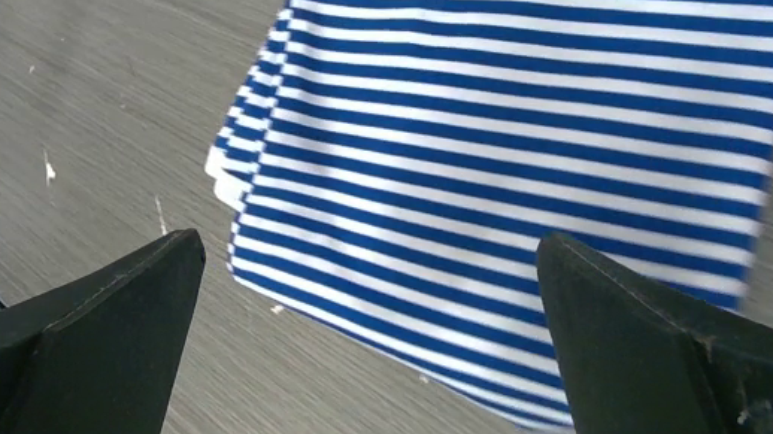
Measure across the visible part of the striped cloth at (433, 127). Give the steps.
True span ~ 19.2 cm
Opposite edges: (245, 84), (762, 204)
Apparent span = sqrt((762 - 245)**2 + (204 - 84)**2) = 531 px
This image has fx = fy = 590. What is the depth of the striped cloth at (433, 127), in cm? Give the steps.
Depth = focal length * true span / apparent span = 590 * 19.2 / 531 = 21.3 cm
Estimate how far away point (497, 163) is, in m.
0.20
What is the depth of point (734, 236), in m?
0.18
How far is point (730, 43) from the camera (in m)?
0.18
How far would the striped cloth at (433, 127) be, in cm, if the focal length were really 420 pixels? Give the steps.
Depth = focal length * true span / apparent span = 420 * 19.2 / 531 = 15.2 cm
